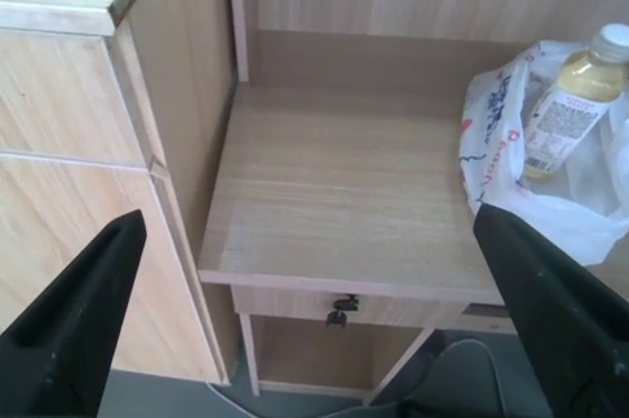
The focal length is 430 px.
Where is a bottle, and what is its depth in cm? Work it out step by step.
Pixel: (592, 81)
Edges: (555, 81), (599, 118)
Span in the image = √((599 - 555)² + (118 - 81)²) = 57 px
Actual span ≈ 5.8 cm
Distance from the camera = focal length · actual span / span in the image = 430 · 5.8 / 57 = 43.8 cm
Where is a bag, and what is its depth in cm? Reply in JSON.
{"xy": [588, 217], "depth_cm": 38.7}
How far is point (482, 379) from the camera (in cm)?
106.6
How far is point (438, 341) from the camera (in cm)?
112.4
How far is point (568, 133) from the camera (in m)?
0.461
